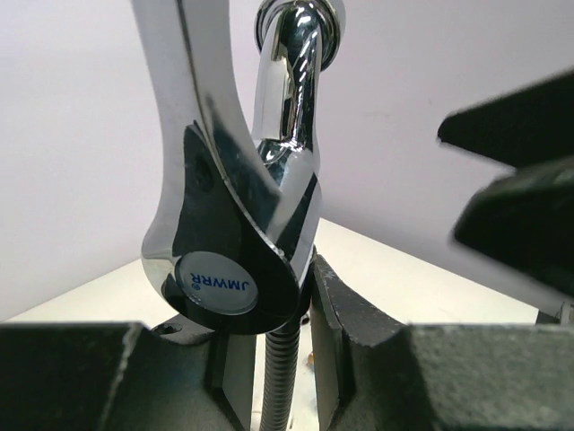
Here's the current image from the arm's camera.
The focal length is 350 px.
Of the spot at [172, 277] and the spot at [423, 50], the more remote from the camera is the spot at [423, 50].
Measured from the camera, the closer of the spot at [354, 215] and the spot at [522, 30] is the spot at [522, 30].
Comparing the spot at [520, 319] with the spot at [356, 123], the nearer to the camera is the spot at [520, 319].
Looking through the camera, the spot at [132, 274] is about 71.0 cm away.
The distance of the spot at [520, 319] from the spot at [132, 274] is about 76.0 cm.
